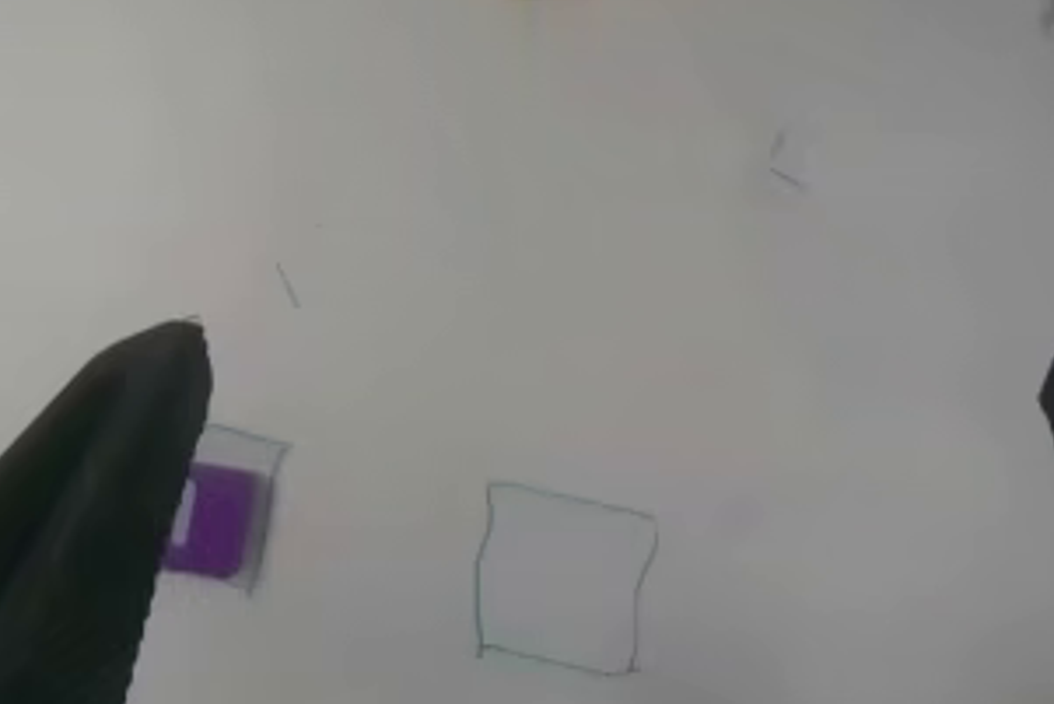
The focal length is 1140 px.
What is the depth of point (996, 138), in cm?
33.9
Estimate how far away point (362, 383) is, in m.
0.325
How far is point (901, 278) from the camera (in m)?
0.336
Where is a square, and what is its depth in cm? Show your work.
Pixel: (565, 551)
Edges: (548, 662), (575, 500)
Apparent size = √((575 - 548)² + (662 - 500)²) = 164 px
Actual size ≈ 4.7 cm
Depth = focal length · actual size / apparent size = 1140 · 4.7 / 164 = 32.7 cm
